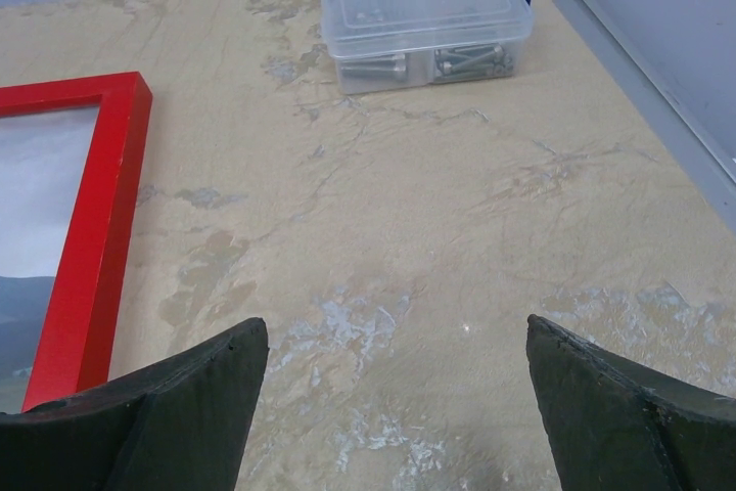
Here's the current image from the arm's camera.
Q1. With respect to the gripper, is the pane near (21, 150) located on the left or on the right?
A1. Left.

